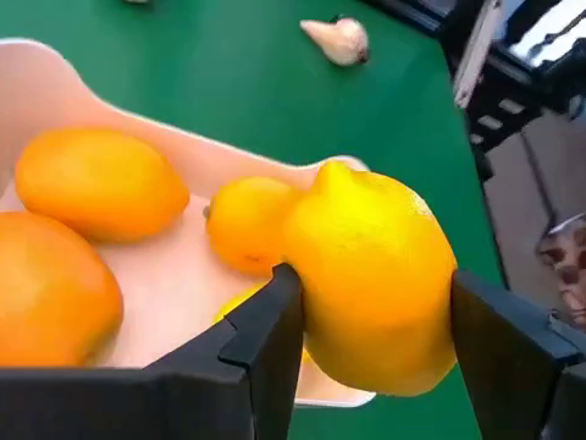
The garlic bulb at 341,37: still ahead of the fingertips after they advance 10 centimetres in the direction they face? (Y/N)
Y
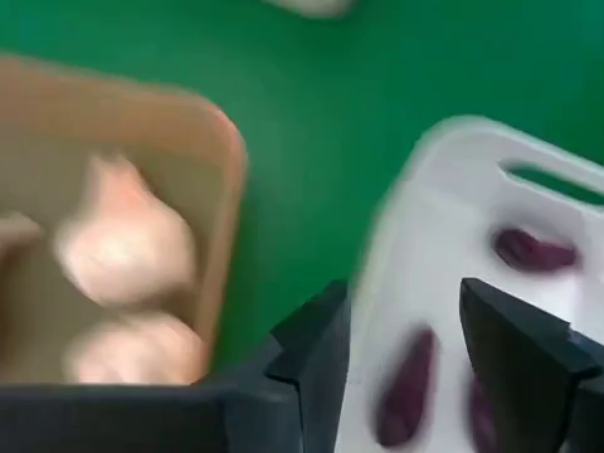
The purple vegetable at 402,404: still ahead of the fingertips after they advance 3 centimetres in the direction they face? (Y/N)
Y
